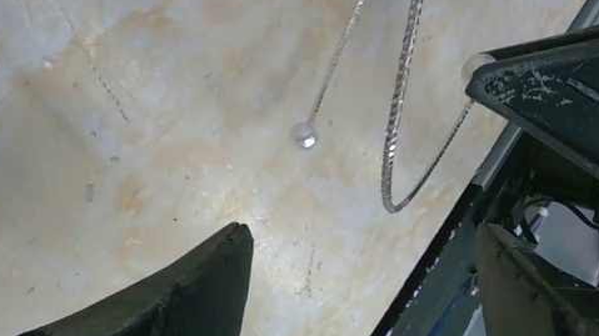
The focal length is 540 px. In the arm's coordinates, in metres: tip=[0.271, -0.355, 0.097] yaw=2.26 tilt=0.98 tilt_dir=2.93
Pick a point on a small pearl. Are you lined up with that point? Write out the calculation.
Small pearl: pixel (303, 130)
Spot straight below the gripper: (184, 170)
Offset right in the picture ~ 0.064 m
Offset up in the picture ~ 0.002 m
Picture right, in the arm's axes = (cos(yaw), sin(yaw)) = (cos(2.26), sin(2.26)) = (-0.636, 0.772)
Picture up, in the arm's axes = (-sin(yaw), cos(yaw)) = (-0.772, -0.636)
Move = offset right * picture right + offset up * picture up = 0.064 * (-0.636, 0.772) + 0.002 * (-0.772, -0.636) = (-0.042, 0.048) m
Target = tip + move = (0.271, -0.355) + (-0.042, 0.048) = (0.229, -0.307) m
Distance to move = sqrt((-0.042)**2 + 0.048**2) = 0.064 m
Lined up (within 0.02 m)? 0.064 >= 0.02, so no
